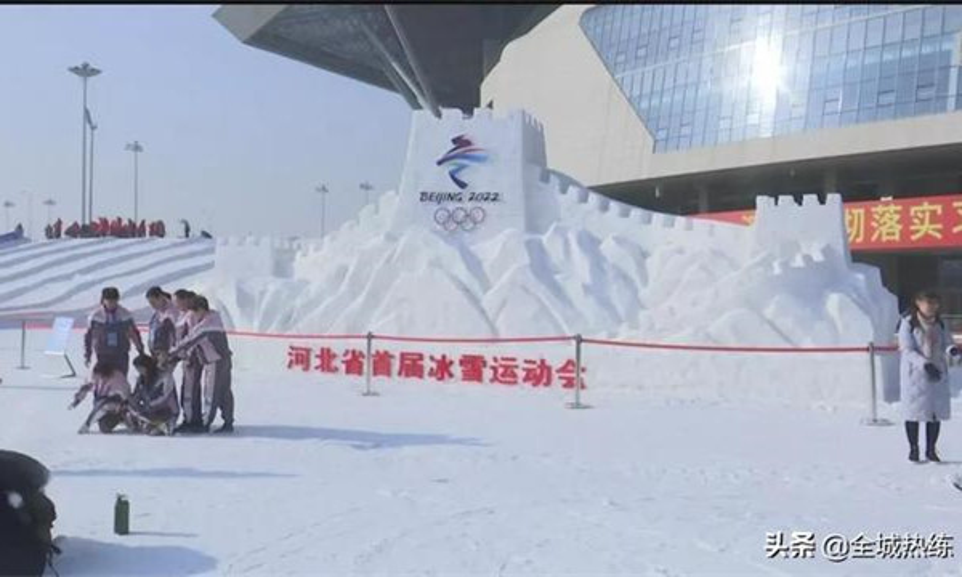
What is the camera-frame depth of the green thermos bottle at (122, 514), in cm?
485.2
